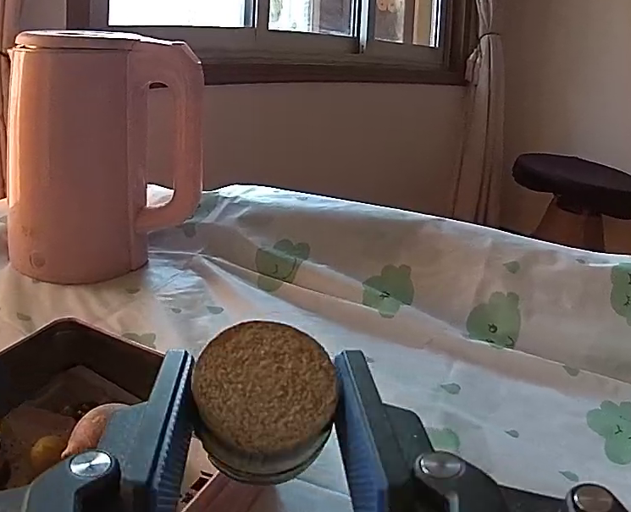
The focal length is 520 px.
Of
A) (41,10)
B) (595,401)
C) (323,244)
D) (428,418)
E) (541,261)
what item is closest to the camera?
(428,418)

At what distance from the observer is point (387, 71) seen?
1849mm

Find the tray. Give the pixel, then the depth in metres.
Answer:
[75, 337], 0.291 metres

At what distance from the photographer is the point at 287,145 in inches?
62.83

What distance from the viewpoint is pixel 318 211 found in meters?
0.48

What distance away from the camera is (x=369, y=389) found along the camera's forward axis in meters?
0.10

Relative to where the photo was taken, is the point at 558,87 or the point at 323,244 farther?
the point at 558,87

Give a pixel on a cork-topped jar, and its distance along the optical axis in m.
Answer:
(264, 398), 0.103 m

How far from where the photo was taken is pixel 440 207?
2.39m

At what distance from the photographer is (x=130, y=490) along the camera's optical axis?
73 mm

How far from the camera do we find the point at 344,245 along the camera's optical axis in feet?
1.50

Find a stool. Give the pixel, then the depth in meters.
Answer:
(580, 190), 1.808 meters

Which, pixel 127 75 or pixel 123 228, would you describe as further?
pixel 123 228

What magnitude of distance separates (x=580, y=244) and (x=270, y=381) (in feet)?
7.03

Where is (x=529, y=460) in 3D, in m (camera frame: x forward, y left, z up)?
(0.271, -0.128, -0.120)

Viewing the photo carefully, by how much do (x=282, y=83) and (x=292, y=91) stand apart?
5.3 centimetres

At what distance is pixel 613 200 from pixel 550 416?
178.9cm

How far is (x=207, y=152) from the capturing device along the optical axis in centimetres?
138.6

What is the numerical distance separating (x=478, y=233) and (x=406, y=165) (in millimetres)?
1709

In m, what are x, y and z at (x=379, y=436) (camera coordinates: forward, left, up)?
(0.090, -0.012, -0.033)
